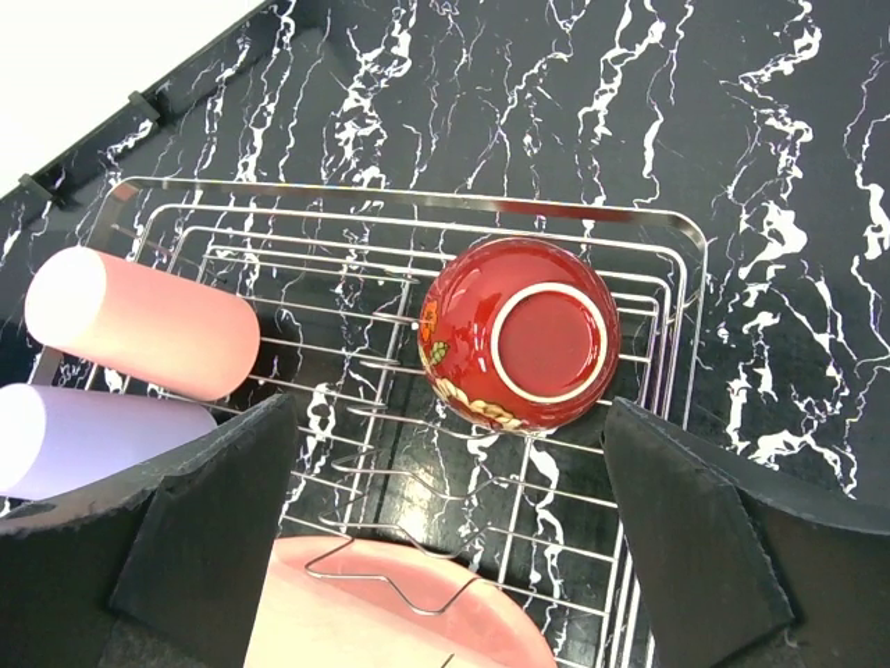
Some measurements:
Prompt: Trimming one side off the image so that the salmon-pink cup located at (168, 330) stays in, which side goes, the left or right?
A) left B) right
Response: B

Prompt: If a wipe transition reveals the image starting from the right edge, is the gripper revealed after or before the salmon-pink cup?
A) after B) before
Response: B

